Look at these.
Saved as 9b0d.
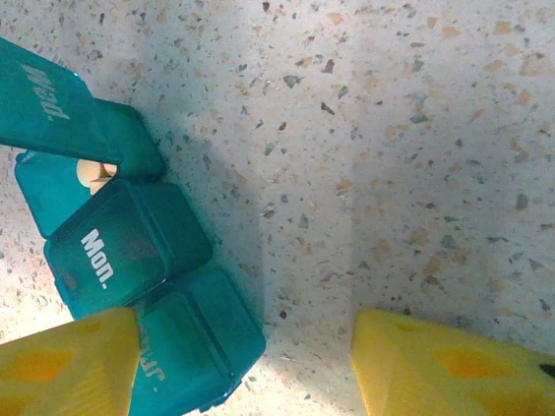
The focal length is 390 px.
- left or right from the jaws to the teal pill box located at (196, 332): left
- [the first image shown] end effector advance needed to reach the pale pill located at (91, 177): 3.3 cm
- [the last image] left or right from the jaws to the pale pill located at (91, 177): left
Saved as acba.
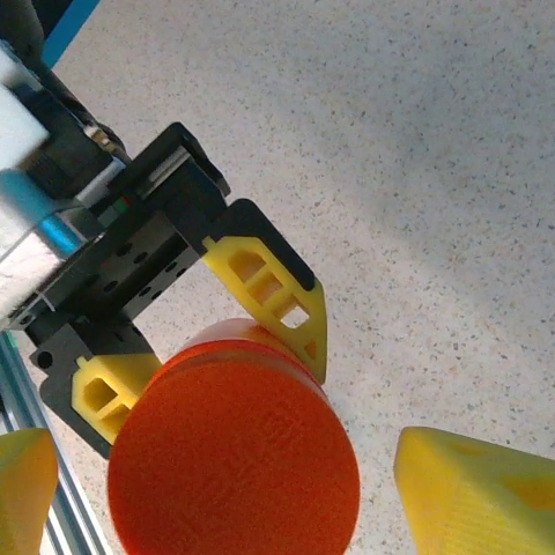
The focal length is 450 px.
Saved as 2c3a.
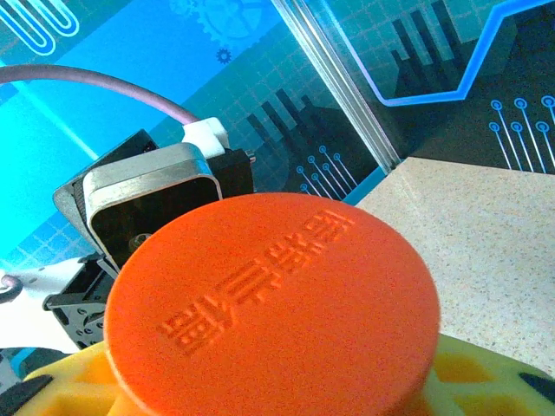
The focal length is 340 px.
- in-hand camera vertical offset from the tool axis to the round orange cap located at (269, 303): up 3.1 cm
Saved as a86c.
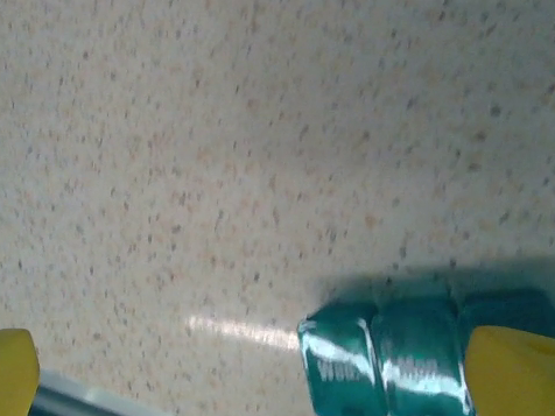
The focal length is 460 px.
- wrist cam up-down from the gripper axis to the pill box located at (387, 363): down 5.6 cm
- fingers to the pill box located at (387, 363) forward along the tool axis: 4.7 cm
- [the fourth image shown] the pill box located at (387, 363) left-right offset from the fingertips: right 4.9 cm
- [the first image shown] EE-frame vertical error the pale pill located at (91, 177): up 2.4 cm
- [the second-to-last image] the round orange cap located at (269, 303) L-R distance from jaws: left 0.3 cm
